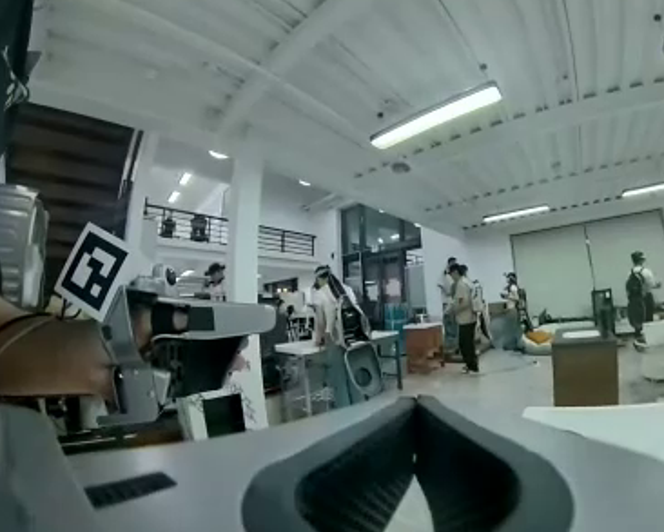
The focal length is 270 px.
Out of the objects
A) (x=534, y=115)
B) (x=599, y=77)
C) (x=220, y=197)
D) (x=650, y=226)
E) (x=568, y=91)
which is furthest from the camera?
(x=220, y=197)

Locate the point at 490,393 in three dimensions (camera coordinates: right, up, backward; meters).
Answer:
(1.758, -1.517, -2.644)

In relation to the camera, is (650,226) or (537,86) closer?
(537,86)

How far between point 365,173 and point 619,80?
308.8 centimetres

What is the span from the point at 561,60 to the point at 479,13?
2.743 ft

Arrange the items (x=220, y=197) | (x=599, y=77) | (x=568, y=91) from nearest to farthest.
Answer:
1. (x=599, y=77)
2. (x=568, y=91)
3. (x=220, y=197)

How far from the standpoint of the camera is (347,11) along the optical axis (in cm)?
122.1

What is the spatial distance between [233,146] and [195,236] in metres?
6.689

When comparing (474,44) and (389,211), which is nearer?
(474,44)

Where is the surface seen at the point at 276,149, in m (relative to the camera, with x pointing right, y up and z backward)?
(-0.636, 1.240, -2.933)

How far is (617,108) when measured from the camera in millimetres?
1346

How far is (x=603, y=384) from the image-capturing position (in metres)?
1.165

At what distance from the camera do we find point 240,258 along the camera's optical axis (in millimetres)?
2502

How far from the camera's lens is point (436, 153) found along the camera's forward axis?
9.281 feet

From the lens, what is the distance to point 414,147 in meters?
2.919

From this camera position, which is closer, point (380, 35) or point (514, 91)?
point (380, 35)

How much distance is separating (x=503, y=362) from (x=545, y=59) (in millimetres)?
4295

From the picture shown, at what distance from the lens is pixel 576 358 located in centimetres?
132.9

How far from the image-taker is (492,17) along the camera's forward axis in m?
1.190

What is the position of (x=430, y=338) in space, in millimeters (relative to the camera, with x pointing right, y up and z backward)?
(1524, -1174, -4071)

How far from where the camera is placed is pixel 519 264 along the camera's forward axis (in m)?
4.587

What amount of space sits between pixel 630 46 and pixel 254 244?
3.583m

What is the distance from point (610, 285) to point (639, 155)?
248.5 centimetres
